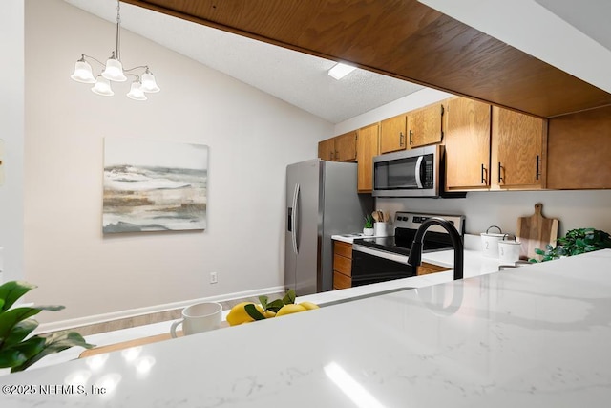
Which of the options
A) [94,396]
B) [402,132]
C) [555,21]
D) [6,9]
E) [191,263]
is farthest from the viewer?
[191,263]

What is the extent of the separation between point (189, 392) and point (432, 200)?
296 cm

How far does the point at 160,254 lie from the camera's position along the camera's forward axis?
3166mm

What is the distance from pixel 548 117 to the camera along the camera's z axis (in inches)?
62.9

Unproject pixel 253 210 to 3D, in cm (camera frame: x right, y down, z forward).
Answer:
(-69, 9, 367)

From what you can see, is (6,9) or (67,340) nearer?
(67,340)

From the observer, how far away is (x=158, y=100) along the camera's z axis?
10.3 ft

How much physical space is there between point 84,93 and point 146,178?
3.30 ft

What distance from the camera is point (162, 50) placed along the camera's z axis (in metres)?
3.13

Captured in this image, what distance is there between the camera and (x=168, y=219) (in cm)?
318

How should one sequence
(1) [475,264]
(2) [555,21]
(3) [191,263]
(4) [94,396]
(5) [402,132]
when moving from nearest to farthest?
(4) [94,396]
(2) [555,21]
(1) [475,264]
(5) [402,132]
(3) [191,263]

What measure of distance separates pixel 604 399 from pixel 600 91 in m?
1.49

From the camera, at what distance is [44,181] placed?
106 inches

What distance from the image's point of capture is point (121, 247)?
9.82 feet

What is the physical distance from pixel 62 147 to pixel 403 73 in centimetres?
324

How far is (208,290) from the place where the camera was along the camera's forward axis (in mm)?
3408

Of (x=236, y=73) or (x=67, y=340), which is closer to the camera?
(x=67, y=340)

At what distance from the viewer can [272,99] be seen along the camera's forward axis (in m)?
3.73

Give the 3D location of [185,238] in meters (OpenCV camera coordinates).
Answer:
(-1.42, 0.41, 3.29)

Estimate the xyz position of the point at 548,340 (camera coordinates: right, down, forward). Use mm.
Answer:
(391, 220, 446)

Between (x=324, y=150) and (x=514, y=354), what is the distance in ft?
12.1

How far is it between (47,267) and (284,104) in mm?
3192
